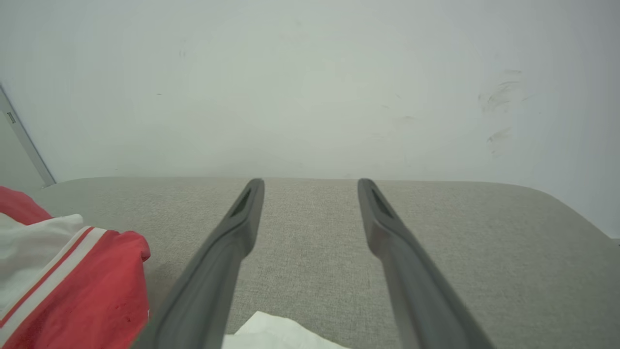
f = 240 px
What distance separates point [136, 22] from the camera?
56.5 centimetres
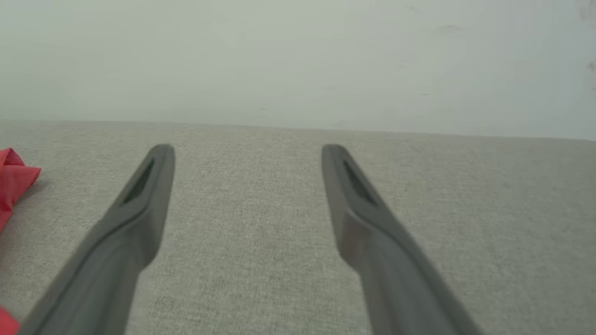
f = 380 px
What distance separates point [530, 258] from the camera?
26.7 centimetres
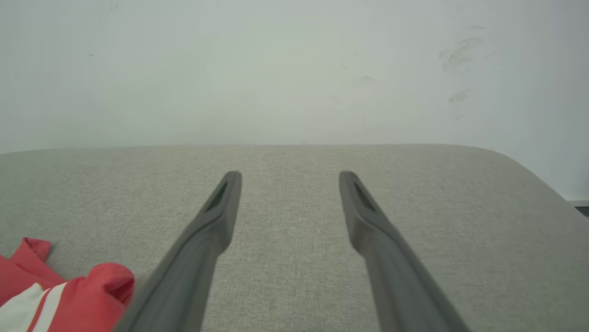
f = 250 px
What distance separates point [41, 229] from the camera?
27.2 centimetres
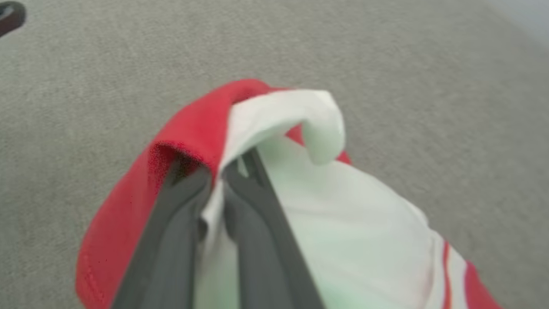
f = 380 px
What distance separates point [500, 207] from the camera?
23.8 centimetres
